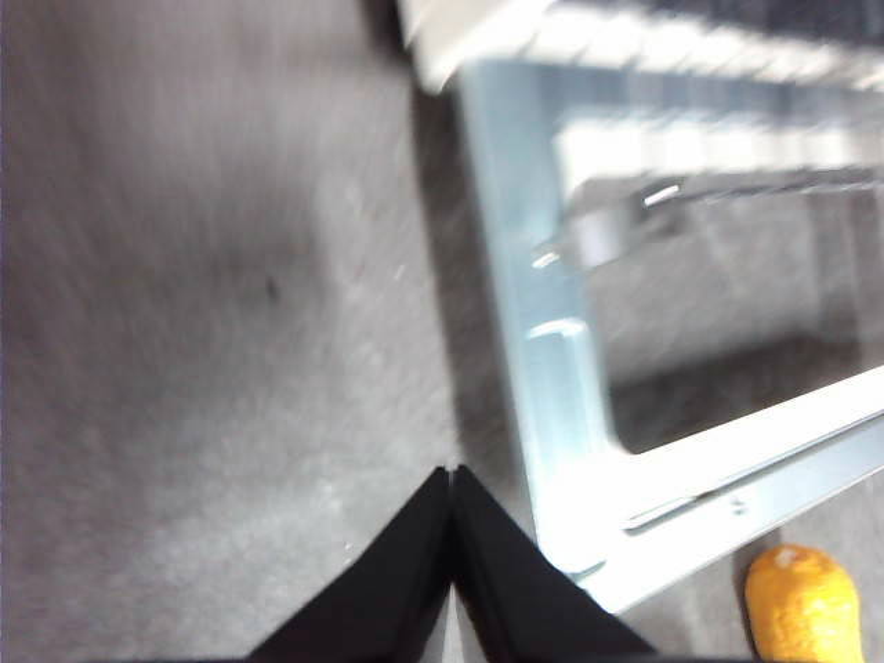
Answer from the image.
**Q: in the tool frame, how should the end effector translate to align with the yellow corn cob? [centimeters] Reply in plain English.**
It needs 14.2 centimeters right and 12.3 centimeters down.

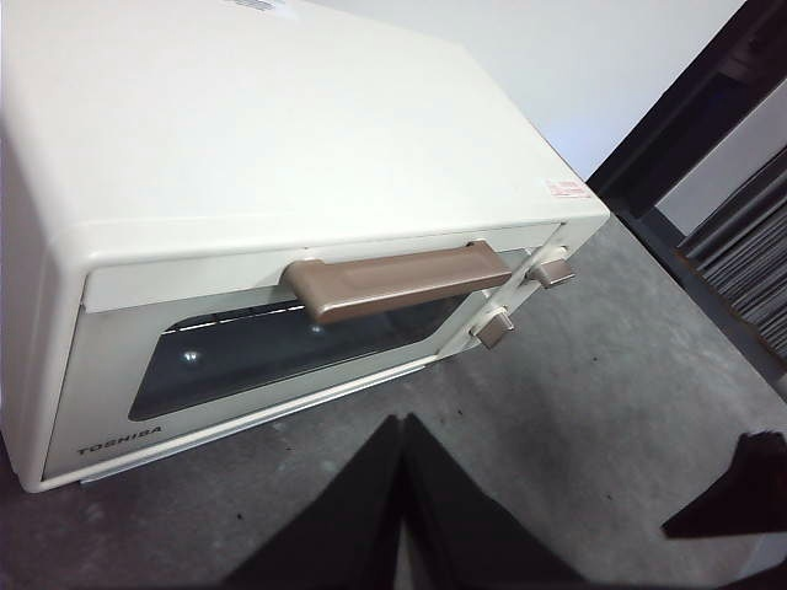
**Q: in the tool frame, how should the end effector translate to align with the oven at pixel (x=247, y=137)? [centimeters] Reply in plain English.**
It needs 7.0 centimeters left and 5.0 centimeters up.

